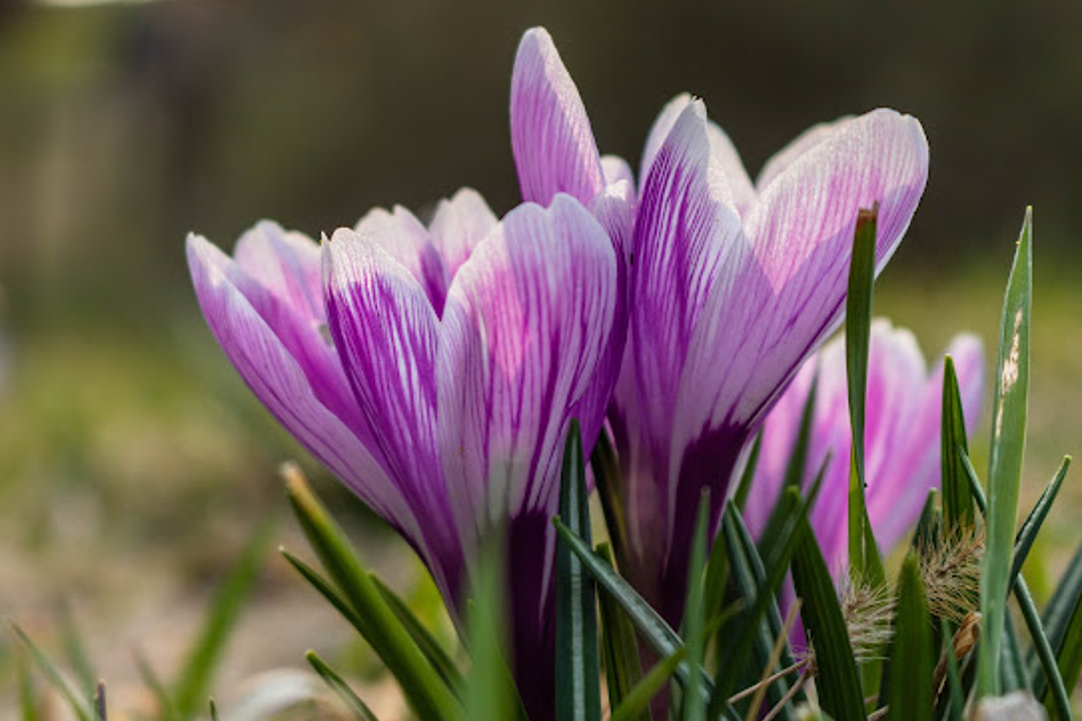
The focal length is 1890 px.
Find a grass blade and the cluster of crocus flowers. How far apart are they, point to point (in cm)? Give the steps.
Grass blade: pixel (1005, 458), depth ≈ 19.5 cm
Cluster of crocus flowers: pixel (559, 330), depth ≈ 19.7 cm
Difference in the image plane ≈ 4.8 cm
Depth difference = 19.7 - 19.5 = 0.2 cm
Distance = √(difference in the image plane² + depth difference²) = √(4.8² + 0.2²) = 4.8 cm
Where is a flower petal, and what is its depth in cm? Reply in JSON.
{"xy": [677, 264], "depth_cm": 20.3}
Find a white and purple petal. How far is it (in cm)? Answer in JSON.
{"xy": [392, 376], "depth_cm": 20.1}
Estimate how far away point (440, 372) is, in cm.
20.0
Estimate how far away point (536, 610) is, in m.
0.213
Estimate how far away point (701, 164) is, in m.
0.201
